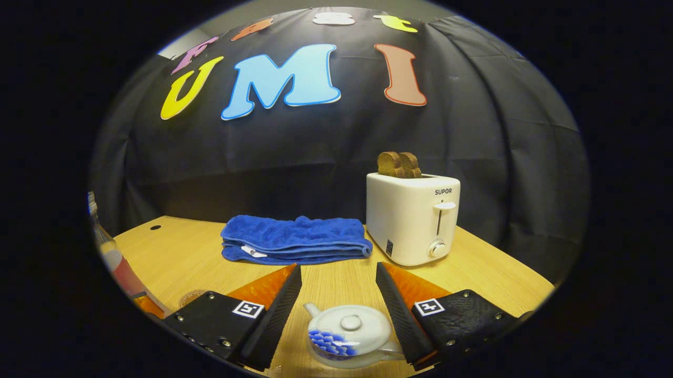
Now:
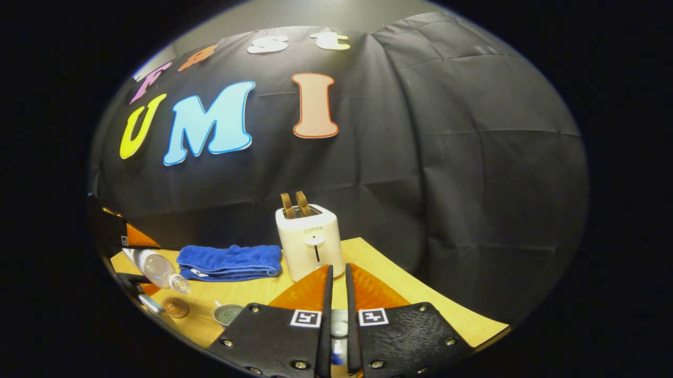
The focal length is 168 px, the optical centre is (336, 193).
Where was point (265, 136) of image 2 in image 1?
[352, 96]
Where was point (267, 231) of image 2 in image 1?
[345, 202]
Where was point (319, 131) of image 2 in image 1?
[410, 98]
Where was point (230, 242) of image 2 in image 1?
[297, 213]
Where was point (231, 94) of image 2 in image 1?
[309, 53]
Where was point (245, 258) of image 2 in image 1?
[321, 232]
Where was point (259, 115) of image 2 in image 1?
[345, 74]
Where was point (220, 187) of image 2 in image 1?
[295, 144]
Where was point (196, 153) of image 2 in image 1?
[268, 105]
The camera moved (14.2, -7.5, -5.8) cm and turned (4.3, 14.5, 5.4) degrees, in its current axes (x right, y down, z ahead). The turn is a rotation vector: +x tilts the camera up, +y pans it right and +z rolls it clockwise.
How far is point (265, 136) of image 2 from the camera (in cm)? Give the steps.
In image 1: (352, 96)
Lens distortion: too large to triangulate
Estimated depth ≈ 46.5 cm
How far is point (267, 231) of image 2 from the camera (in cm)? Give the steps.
In image 1: (345, 202)
Lens distortion: too large to triangulate
Estimated depth ≈ 49.6 cm
